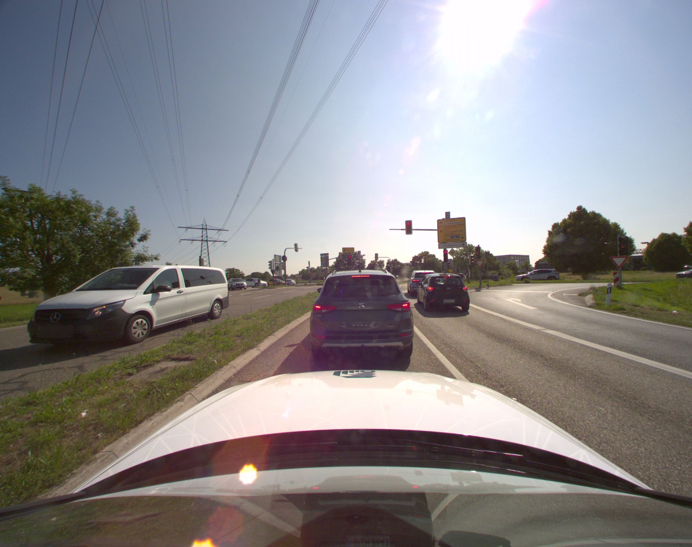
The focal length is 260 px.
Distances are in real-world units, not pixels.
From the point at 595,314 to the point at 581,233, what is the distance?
35942 mm

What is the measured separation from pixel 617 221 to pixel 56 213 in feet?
182

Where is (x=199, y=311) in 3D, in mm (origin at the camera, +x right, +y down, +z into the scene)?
(-4763, 1219, 8136)

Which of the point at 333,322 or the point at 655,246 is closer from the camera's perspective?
the point at 333,322

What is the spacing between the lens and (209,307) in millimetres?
8681

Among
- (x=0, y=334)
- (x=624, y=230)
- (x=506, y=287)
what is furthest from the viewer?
(x=624, y=230)

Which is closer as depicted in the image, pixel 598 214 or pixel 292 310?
pixel 292 310

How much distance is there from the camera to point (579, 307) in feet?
34.1

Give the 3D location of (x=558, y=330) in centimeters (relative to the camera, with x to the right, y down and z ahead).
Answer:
(516, 143, 643)

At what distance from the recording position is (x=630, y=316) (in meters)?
8.50

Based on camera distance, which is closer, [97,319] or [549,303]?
[97,319]

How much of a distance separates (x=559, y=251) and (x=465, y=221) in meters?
24.3

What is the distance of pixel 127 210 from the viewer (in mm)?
14035

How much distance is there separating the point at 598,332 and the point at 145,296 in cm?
1092

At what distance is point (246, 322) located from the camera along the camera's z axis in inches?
287

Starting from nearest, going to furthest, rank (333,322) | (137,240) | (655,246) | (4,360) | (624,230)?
(333,322) < (4,360) < (137,240) < (624,230) < (655,246)

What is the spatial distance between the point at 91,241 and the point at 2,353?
8.64m

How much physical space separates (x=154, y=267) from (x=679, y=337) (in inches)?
517

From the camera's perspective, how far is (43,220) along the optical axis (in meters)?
11.1

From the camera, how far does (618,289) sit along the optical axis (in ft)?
50.5

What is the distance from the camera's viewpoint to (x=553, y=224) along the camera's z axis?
1578 inches

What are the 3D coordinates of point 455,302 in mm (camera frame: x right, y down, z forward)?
(3956, 1147, 9773)

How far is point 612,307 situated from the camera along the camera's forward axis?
9.89 meters
